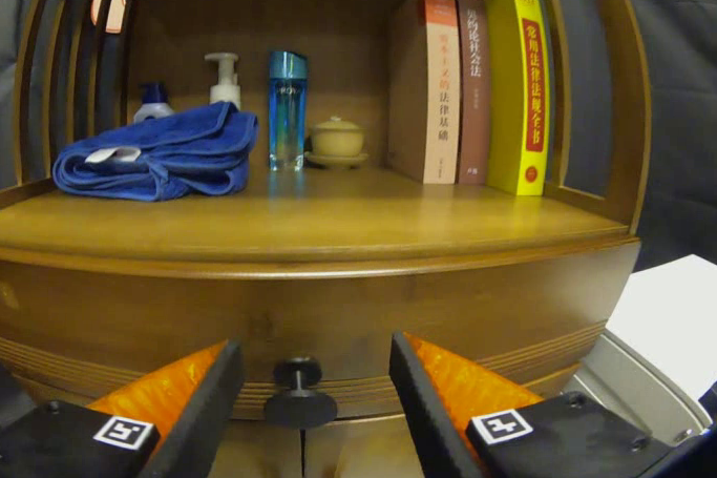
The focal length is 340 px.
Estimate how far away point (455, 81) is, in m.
0.34
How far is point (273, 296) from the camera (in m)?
0.17
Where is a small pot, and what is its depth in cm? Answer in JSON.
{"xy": [335, 134], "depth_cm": 43.8}
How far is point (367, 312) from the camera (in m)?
0.17
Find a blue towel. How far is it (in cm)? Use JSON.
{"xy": [195, 143], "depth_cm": 28.9}
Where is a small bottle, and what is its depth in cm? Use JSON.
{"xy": [288, 64], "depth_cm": 42.6}
